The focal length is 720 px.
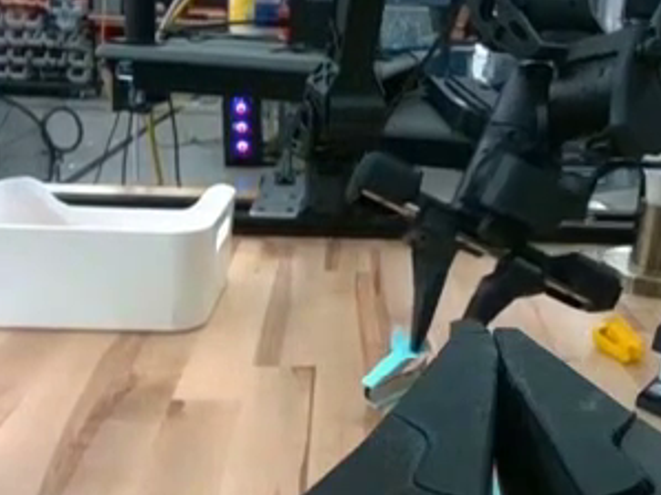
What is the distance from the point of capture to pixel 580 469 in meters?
0.063

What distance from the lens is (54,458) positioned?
34.6 centimetres

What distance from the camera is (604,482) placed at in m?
0.060

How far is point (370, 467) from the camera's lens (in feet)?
0.213

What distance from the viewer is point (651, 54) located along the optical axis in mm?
364

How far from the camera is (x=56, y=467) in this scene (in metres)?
0.339

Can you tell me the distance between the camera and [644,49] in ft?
1.191

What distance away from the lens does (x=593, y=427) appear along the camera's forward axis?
70 millimetres

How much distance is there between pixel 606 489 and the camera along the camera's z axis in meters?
0.058
